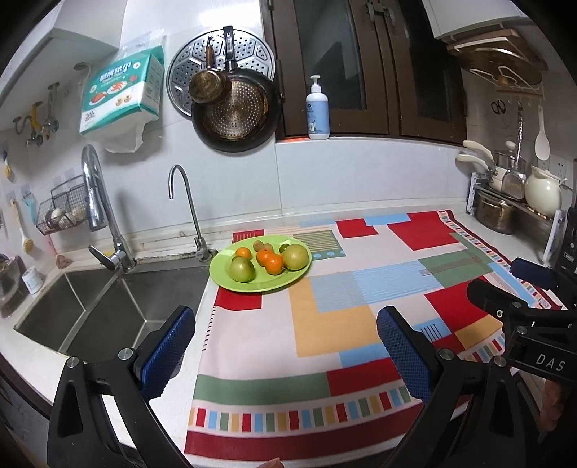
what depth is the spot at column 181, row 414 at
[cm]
About 18.3 cm.
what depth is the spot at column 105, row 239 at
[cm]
About 59.9 cm.
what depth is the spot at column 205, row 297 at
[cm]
About 39.4 cm.
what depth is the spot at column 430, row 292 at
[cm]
About 33.8 cm.
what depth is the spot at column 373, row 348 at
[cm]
About 26.4 cm.
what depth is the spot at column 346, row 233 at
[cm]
About 57.4 cm.
